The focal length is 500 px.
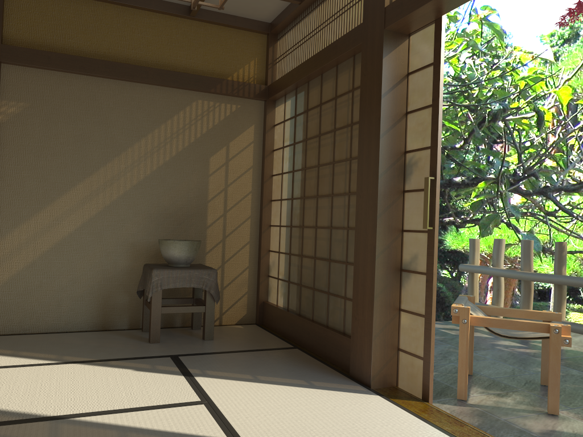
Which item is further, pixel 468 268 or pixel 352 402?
pixel 468 268

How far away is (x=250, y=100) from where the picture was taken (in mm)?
5017

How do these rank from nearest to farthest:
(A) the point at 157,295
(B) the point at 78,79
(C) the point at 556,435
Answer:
(C) the point at 556,435
(A) the point at 157,295
(B) the point at 78,79

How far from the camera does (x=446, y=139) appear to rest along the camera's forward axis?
8947 mm

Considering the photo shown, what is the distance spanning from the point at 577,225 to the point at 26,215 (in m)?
7.50

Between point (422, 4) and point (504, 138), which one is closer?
point (422, 4)

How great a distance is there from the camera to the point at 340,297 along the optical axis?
3.67 meters

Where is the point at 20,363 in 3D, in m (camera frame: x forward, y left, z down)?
(3.31, 1.78, 0.95)

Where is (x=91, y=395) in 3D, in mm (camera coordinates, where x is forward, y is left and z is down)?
(2776, 1097, 972)

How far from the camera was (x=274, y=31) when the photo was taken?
4990 millimetres

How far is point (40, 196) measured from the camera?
4.27 m

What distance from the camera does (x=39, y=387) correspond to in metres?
2.87

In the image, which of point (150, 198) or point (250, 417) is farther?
point (150, 198)

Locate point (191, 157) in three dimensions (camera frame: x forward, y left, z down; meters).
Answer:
(4.78, 0.95, -0.57)

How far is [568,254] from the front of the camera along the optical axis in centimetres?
783

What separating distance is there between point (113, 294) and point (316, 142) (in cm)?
225

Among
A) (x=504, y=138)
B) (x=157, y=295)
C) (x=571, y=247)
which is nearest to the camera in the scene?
(x=157, y=295)

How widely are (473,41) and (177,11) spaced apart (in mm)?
5997

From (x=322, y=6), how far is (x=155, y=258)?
2.65 meters

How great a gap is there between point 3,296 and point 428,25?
12.6ft

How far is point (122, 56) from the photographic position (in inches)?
178

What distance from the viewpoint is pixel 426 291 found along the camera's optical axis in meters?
2.96

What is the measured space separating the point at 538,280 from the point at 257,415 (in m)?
3.77
